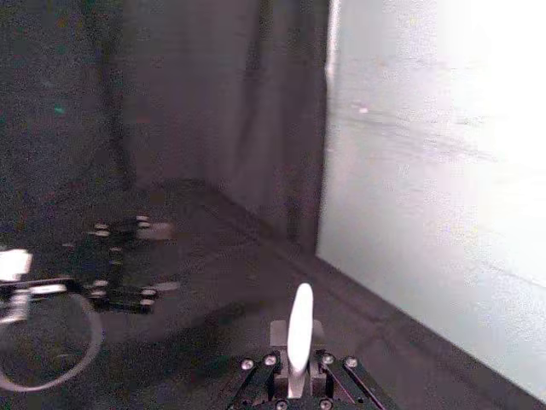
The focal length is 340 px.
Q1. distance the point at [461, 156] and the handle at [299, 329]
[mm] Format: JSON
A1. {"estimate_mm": 598}

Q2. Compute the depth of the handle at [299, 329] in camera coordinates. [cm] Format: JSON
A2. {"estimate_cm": 14.2}

